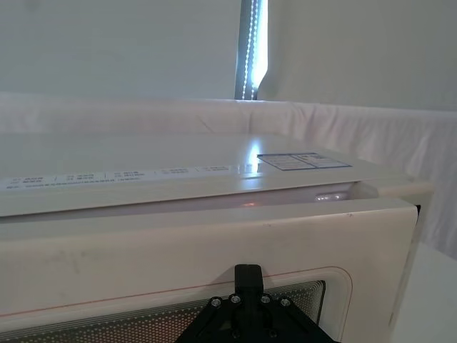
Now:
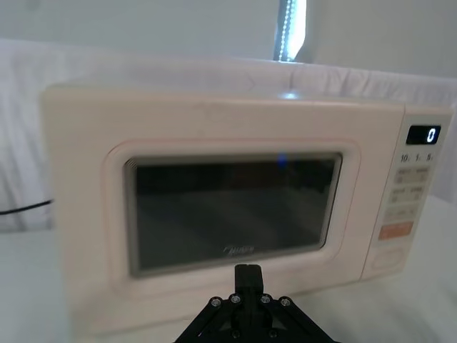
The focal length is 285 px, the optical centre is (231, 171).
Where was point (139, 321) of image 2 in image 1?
out of view
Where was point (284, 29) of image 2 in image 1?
[247, 59]
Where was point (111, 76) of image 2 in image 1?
[27, 128]
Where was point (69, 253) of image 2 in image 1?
out of view
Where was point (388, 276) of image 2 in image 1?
out of view
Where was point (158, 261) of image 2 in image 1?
out of view
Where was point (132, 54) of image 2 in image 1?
[54, 100]
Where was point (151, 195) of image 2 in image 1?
out of view
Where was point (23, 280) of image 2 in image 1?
out of view
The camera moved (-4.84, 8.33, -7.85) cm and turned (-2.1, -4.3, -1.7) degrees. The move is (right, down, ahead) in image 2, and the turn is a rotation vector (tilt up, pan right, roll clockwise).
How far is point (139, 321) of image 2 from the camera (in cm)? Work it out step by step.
Same point in image 1: out of view, so can't triangulate
Depth by eye ≈ 29.2 cm
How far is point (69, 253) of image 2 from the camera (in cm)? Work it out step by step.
Same point in image 1: out of view, so can't triangulate
Depth by eye ≈ 24.2 cm
